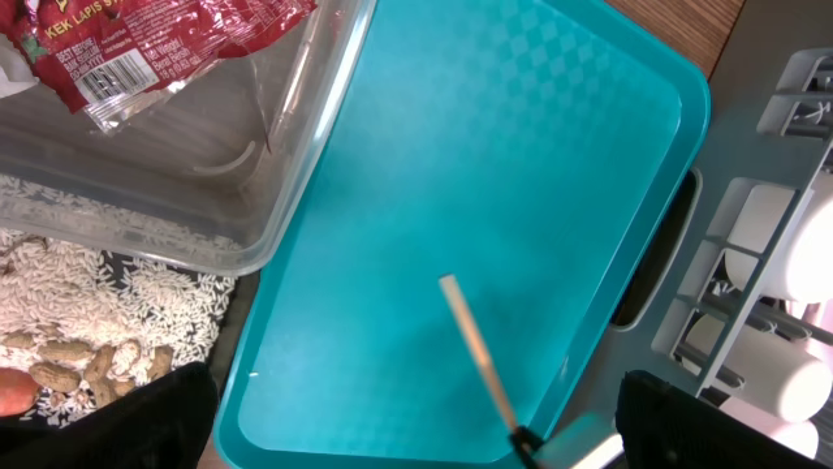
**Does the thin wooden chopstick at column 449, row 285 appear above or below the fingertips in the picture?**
Above.

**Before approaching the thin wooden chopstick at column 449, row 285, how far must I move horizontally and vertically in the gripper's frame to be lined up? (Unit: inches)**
Right by 1.0 inches and down by 4.3 inches.

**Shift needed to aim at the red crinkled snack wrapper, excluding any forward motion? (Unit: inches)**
Left by 5.7 inches and up by 2.6 inches.

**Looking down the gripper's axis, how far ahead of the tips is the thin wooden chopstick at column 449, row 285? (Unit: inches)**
8.4 inches.

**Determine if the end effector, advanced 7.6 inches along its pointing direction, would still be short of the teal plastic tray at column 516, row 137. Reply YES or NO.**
YES.

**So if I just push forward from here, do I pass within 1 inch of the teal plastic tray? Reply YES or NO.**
NO.

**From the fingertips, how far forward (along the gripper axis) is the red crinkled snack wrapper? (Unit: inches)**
5.6 inches.

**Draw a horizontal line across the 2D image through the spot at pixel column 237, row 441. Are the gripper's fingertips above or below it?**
Above.

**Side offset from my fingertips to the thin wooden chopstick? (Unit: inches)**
Right by 1.0 inches.

